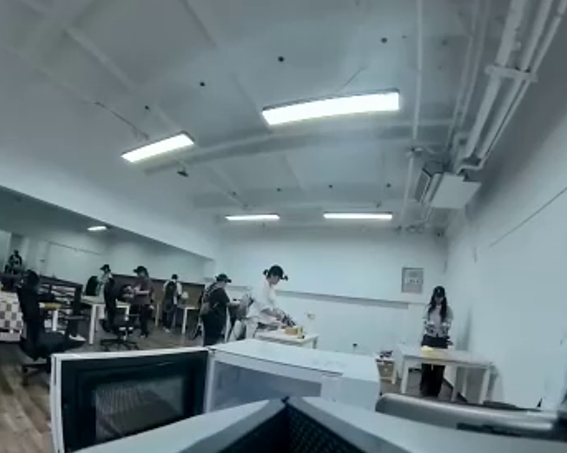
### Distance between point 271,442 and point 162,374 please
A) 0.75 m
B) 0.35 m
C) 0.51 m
C

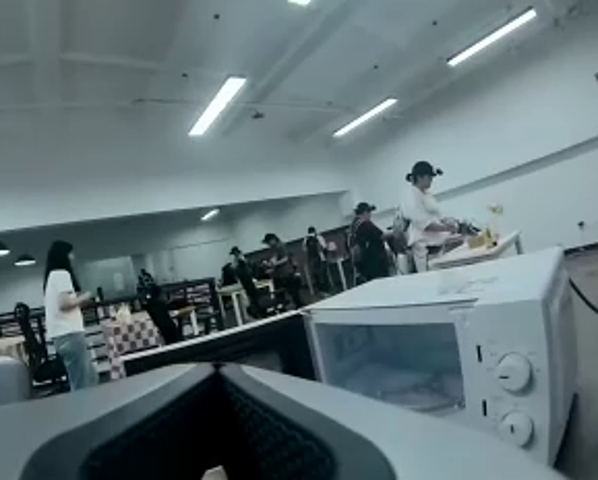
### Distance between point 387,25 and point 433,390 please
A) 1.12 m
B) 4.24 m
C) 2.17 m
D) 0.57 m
B

